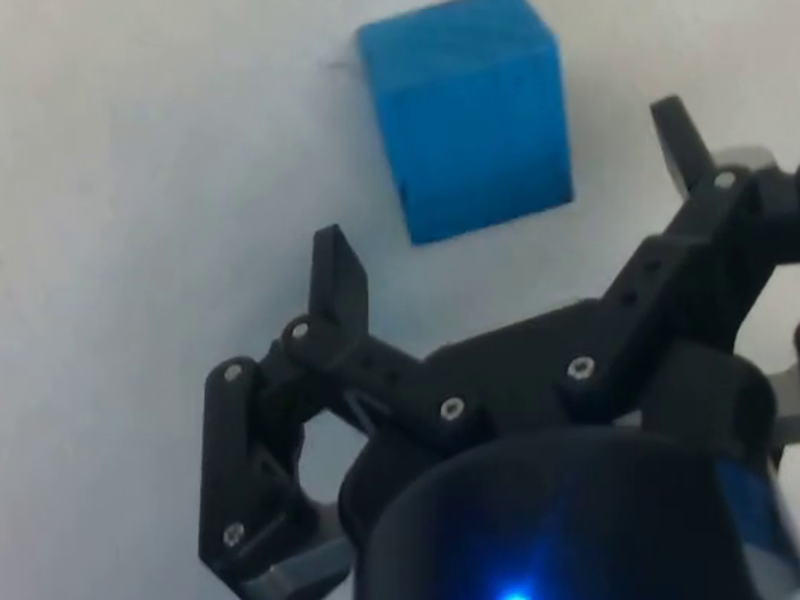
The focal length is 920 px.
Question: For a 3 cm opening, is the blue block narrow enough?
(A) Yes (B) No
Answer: (B) No

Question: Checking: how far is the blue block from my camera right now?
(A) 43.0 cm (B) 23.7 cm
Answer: (B) 23.7 cm

